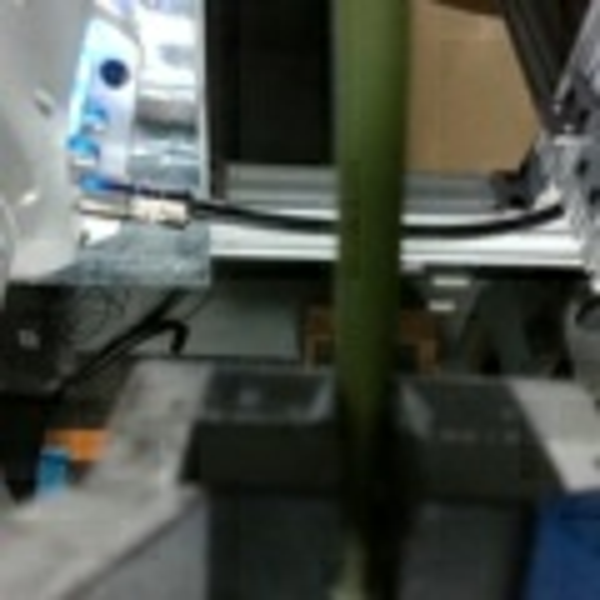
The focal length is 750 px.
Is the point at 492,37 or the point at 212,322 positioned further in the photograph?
the point at 212,322

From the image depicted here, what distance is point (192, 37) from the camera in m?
0.411

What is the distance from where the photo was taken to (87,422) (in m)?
2.069

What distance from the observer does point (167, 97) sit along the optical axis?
0.440 m

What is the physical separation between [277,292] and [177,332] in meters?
0.261

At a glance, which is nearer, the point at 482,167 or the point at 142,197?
the point at 142,197

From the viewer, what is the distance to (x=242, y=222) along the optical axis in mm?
452

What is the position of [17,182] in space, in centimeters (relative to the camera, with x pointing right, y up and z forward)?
(-13.3, 6.1, 33.2)

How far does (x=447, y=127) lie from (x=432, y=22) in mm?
157

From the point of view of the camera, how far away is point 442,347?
1738 millimetres

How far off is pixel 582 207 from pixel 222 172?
25.4cm

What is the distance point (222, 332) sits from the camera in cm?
163.8

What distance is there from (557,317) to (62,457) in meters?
0.989

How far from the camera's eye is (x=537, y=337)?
155.5cm

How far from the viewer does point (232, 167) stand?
0.573m

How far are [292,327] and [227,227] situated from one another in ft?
3.661

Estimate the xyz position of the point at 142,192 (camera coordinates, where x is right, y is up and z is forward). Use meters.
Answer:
(-0.102, 0.074, 0.428)

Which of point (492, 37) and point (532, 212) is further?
point (492, 37)

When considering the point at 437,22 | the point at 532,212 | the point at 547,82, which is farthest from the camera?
the point at 437,22

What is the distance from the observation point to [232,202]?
0.550 m

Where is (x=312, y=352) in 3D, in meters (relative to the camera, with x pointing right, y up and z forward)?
(-0.025, -0.060, 1.573)

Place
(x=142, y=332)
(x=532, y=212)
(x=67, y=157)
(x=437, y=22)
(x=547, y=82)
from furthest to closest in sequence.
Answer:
(x=142, y=332) > (x=437, y=22) > (x=547, y=82) > (x=532, y=212) > (x=67, y=157)

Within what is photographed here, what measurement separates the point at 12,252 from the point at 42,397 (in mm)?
1674
